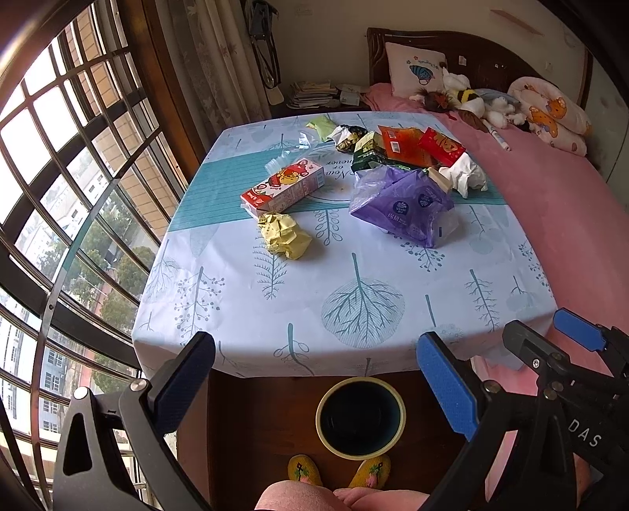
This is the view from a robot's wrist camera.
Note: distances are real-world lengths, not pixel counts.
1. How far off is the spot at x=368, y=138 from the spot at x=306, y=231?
about 23.4 cm
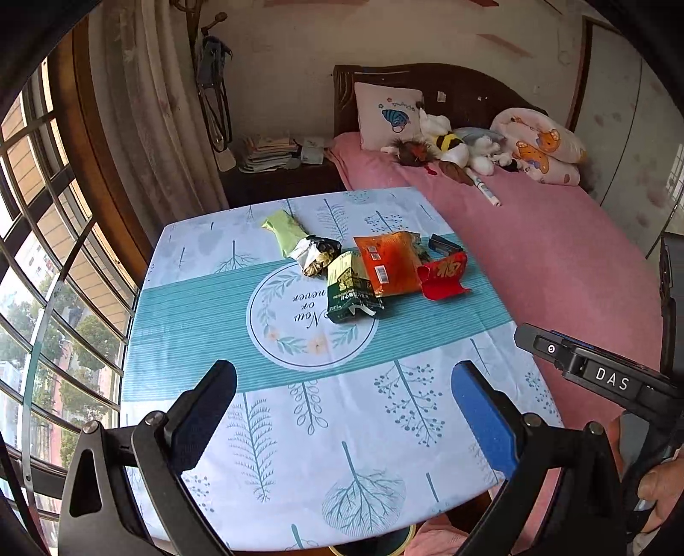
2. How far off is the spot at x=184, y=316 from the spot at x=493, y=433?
about 44.9 cm
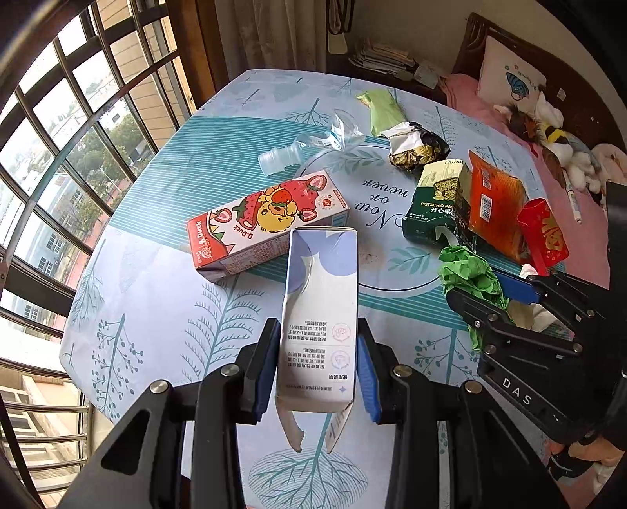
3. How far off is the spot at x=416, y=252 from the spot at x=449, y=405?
about 18.3 cm
